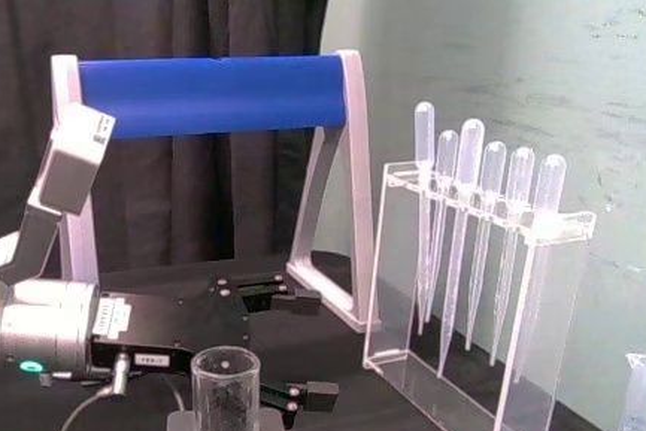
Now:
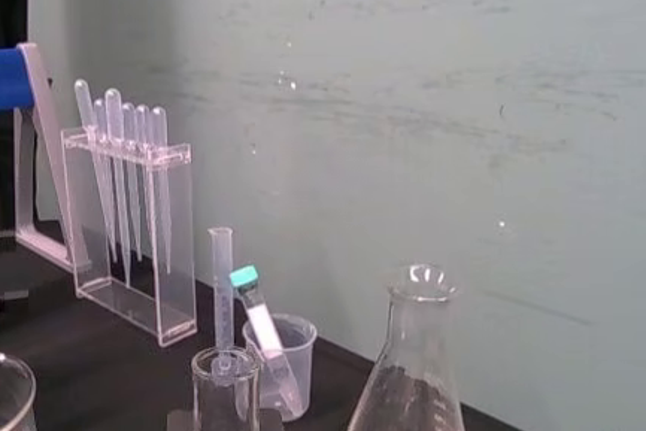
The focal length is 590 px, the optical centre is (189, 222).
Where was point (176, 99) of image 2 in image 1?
[495, 126]
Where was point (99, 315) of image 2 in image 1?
[394, 404]
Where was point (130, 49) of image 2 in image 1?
[442, 62]
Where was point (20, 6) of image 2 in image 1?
[319, 7]
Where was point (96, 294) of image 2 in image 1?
[386, 368]
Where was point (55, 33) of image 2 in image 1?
[353, 37]
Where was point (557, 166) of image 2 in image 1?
out of view
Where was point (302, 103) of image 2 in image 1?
out of view
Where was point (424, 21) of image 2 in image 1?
out of view
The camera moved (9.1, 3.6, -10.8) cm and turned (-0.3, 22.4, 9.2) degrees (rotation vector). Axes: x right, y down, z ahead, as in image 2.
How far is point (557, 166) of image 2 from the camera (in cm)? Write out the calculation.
Match in image 1: out of view, so can't triangulate
Depth by eye: about 61.8 cm
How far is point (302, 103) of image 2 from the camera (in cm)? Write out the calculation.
Match in image 1: out of view, so can't triangulate
Depth by eye: about 87.2 cm
